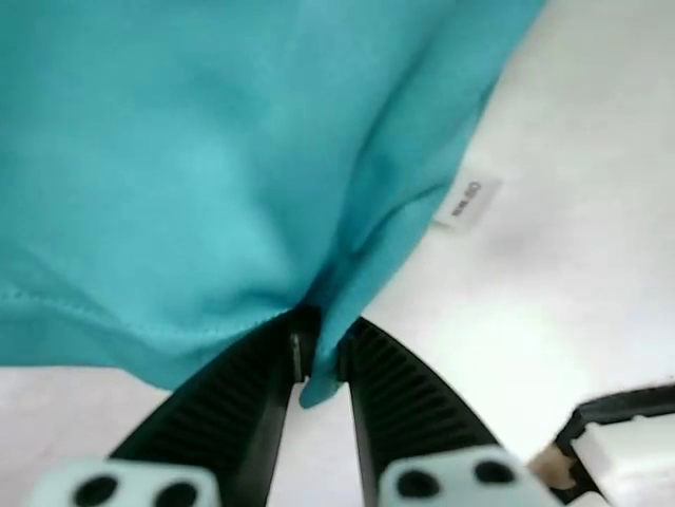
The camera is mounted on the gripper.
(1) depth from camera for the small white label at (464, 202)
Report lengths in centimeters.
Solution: 10.1
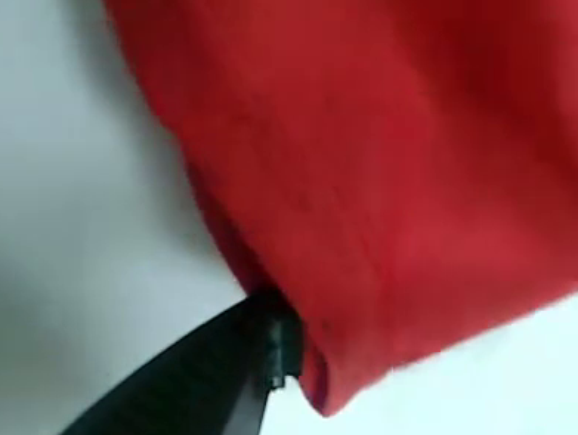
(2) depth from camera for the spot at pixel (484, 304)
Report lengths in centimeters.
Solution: 12.4
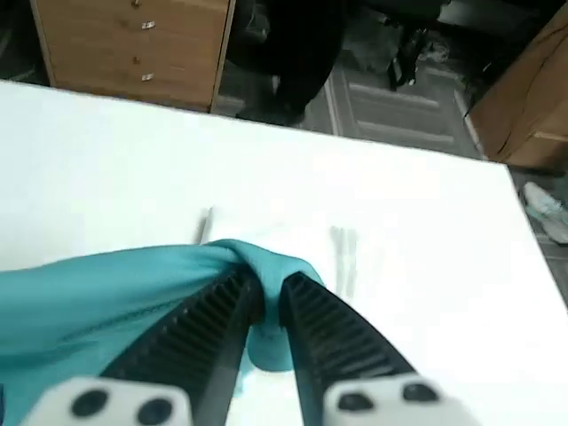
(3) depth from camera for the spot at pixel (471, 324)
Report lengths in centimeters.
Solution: 40.6
